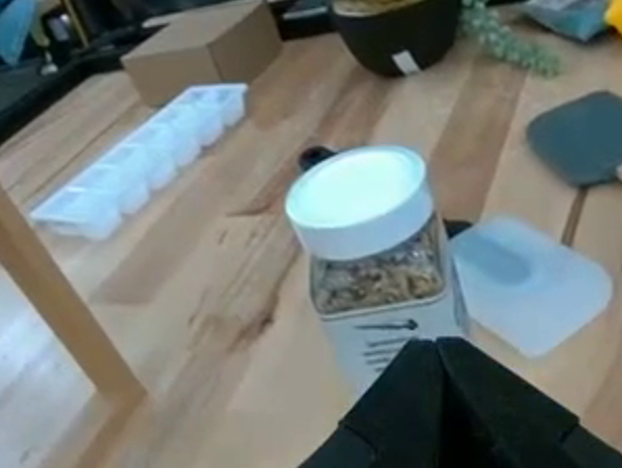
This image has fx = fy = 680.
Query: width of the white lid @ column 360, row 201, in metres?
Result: roughly 0.043 metres
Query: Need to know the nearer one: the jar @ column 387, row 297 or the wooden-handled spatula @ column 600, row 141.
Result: the jar
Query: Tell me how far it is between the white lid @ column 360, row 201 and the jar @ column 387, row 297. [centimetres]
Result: roughly 3.1 centimetres
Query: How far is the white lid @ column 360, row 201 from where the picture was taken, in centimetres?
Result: roughly 19.9 centimetres
